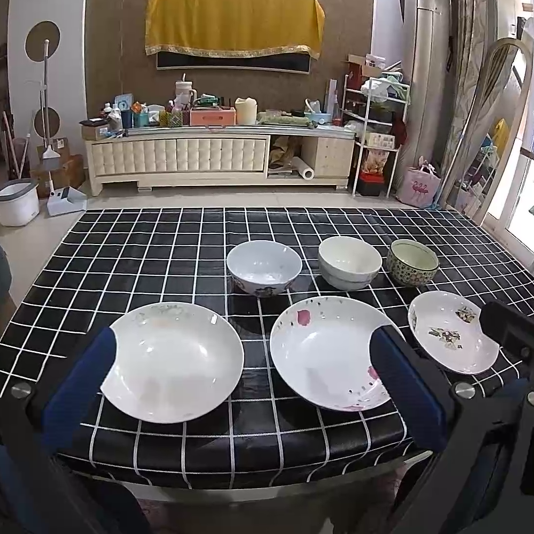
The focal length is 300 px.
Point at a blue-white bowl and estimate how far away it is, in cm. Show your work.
Position in the image: (264, 267)
Opposite edges: (227, 268), (301, 268)
Apparent size = 301 - 227 = 74 px
Actual size ~ 11.3 cm
Depth = focal length * actual size / apparent size = 300 * 11.3 / 74 = 45.8 cm
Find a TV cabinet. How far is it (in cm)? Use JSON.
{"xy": [217, 154], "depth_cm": 173.8}
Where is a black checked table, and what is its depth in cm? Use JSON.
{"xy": [158, 252], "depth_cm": 54.2}
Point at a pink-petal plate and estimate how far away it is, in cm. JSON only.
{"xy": [327, 352], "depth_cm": 35.7}
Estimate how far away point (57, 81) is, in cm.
159.9
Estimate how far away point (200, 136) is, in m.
1.66
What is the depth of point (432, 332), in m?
0.38
